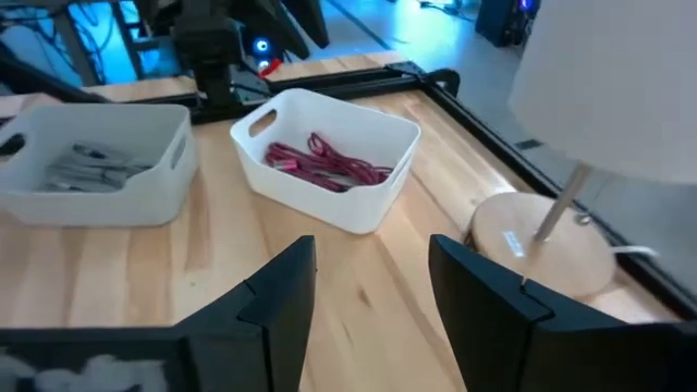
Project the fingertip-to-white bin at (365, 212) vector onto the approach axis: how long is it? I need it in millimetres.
Close to 238 mm.

